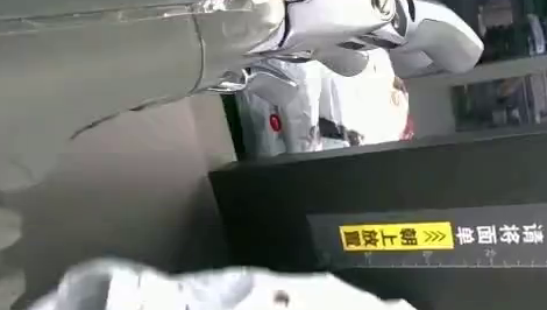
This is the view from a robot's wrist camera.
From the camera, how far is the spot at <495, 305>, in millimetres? 339
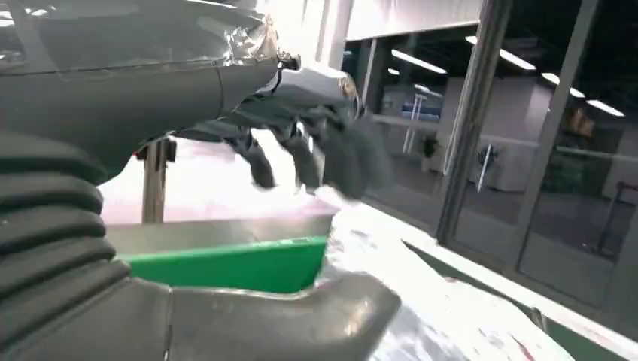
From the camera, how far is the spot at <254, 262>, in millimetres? 325
